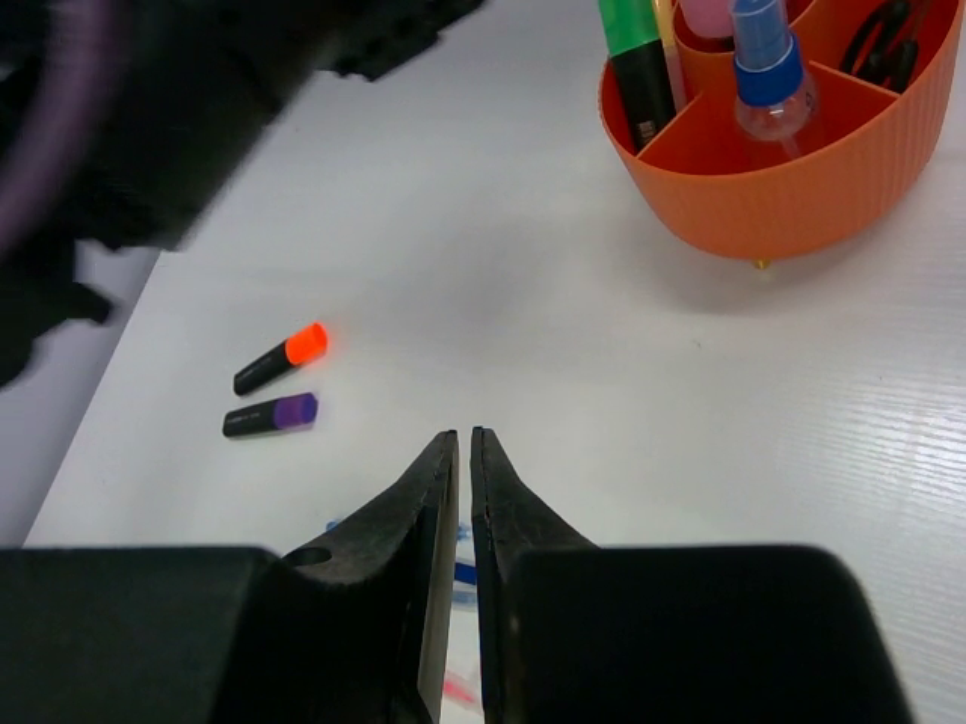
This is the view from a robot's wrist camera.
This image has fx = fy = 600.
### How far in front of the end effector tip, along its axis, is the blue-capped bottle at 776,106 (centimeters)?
15cm

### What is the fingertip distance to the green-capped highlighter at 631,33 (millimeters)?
234mm

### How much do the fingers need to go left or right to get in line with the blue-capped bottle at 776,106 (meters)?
right: 0.12m

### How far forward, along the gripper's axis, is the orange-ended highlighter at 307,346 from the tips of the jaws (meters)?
0.25m

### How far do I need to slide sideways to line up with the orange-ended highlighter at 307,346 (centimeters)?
left: 14cm

